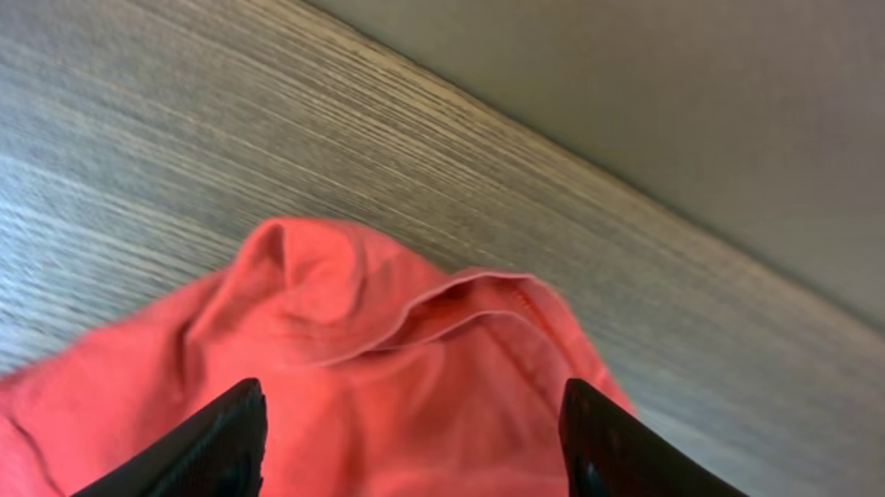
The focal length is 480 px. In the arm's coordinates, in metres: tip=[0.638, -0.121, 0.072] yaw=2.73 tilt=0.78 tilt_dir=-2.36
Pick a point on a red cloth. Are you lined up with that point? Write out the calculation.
Red cloth: at (411, 360)
Going straight down, the gripper lands at: (341, 385)
Offset right in the image ≈ 0.025 m
Offset up in the image ≈ 0.009 m
Image right, in the arm's axes = (cos(yaw), sin(yaw)) = (cos(2.73), sin(2.73)) = (-0.916, 0.400)
Image up, in the arm's axes = (-sin(yaw), cos(yaw)) = (-0.400, -0.916)
Move = offset right × image right + offset up × image up = 0.025 × (-0.916, 0.400) + 0.009 × (-0.400, -0.916) = (-0.027, 0.002) m
New position = tip + move = (0.638, -0.121) + (-0.027, 0.002) = (0.611, -0.119) m
Distance to move = √((-0.027)² + 0.002²) = 0.027 m
Lined up (within 0.02 m)? 0.027 ≥ 0.02, so no
